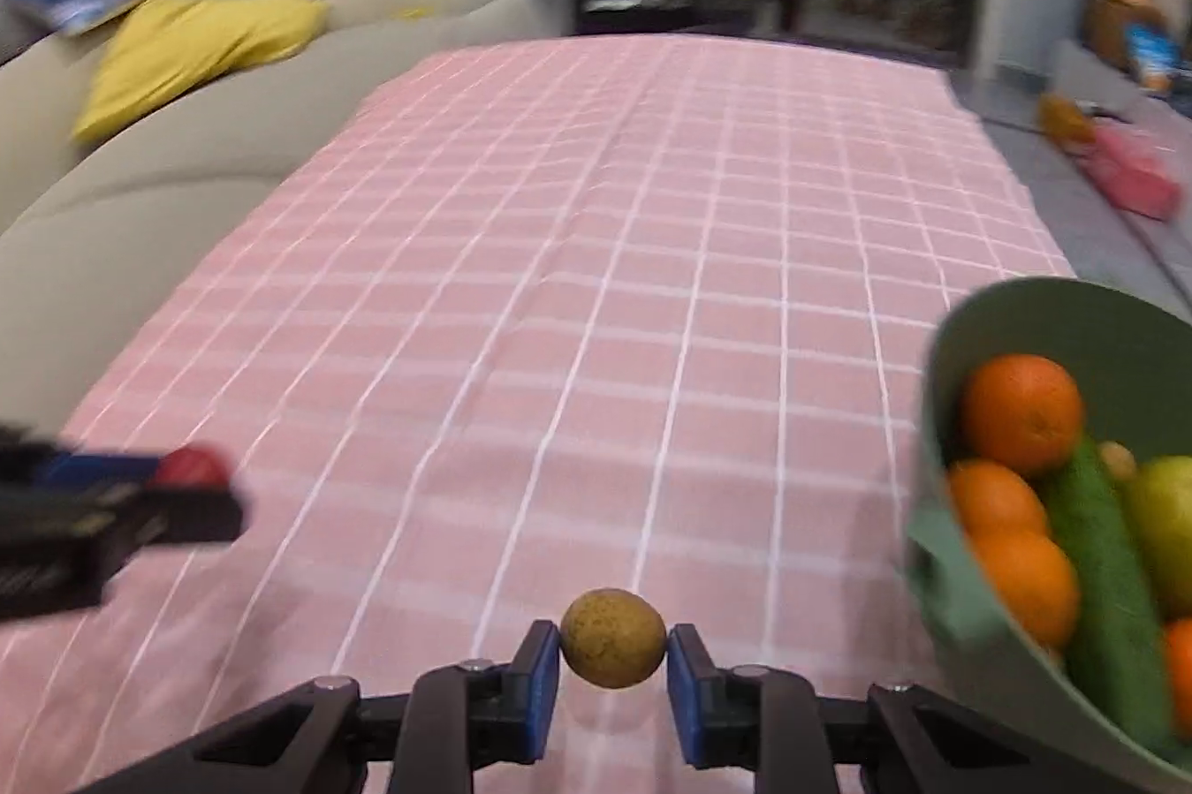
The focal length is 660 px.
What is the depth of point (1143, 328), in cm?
20.0
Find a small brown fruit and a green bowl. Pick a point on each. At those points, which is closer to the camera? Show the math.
Small brown fruit: at (612, 637), depth ≈ 13.8 cm
Green bowl: at (1156, 330), depth ≈ 19.8 cm
Compare the depths: 13.8 < 19.8
Answer: small brown fruit
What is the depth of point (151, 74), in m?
0.763
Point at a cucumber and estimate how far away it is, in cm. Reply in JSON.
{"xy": [1112, 595], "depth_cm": 16.2}
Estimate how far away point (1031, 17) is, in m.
1.777
